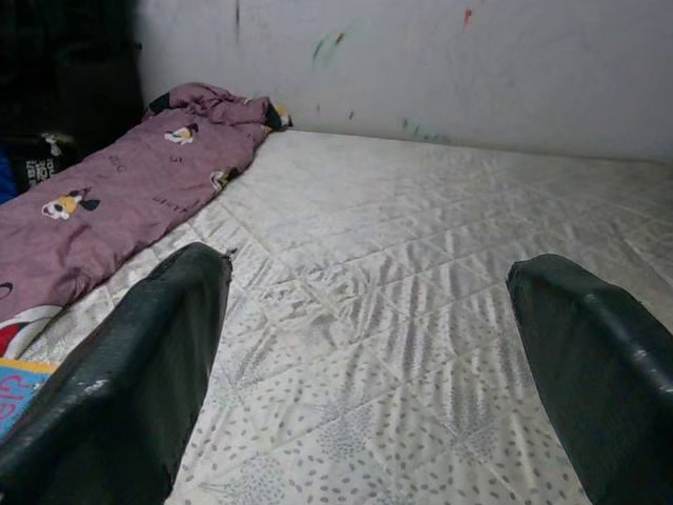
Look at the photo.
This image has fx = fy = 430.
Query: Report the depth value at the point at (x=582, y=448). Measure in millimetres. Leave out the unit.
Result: 76
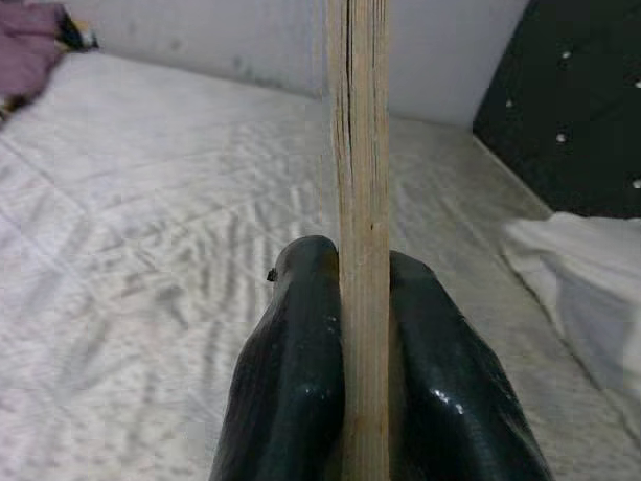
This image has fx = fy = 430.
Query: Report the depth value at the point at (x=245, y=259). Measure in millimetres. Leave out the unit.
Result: 657
